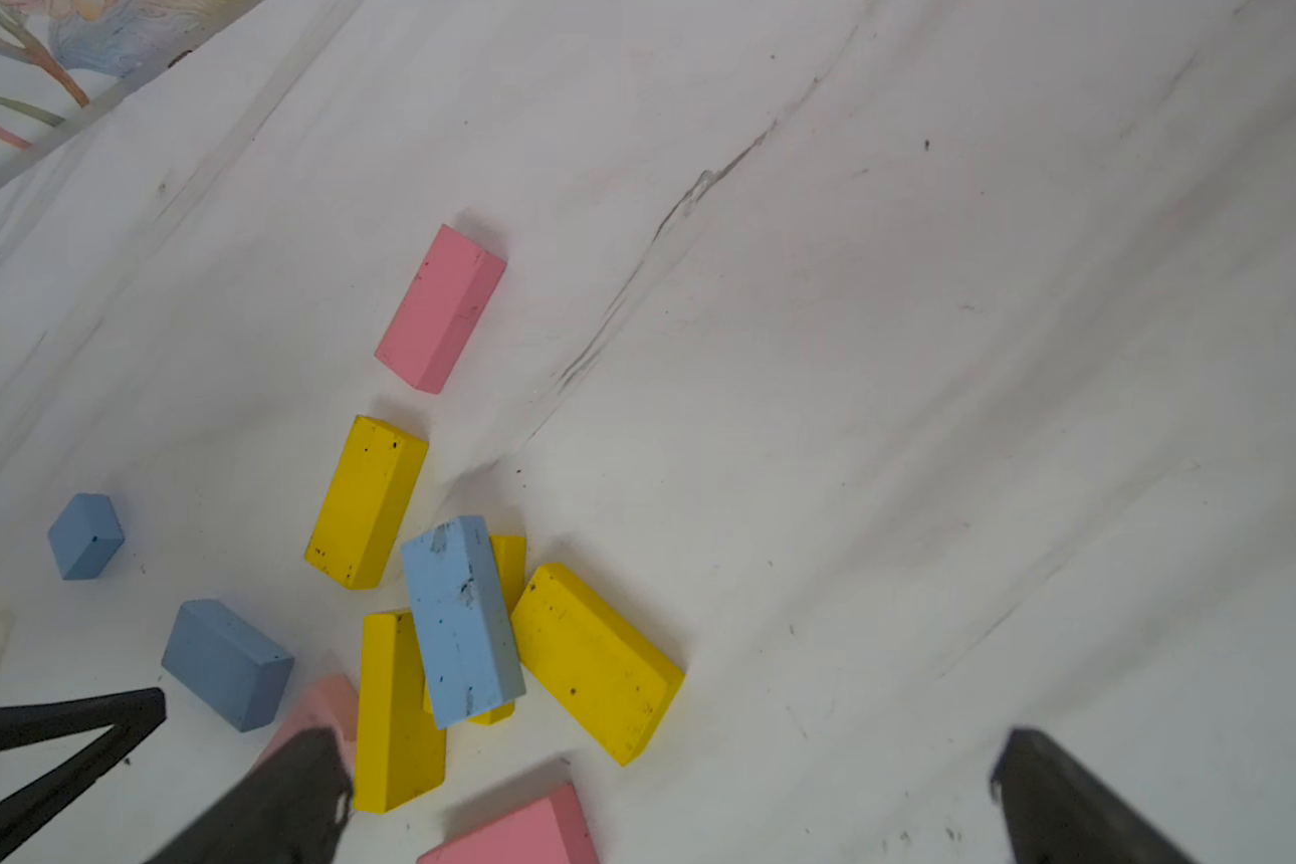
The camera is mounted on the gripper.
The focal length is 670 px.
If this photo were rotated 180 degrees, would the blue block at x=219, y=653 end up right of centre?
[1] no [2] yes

[2]

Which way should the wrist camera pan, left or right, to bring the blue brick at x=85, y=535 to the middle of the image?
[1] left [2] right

[1]

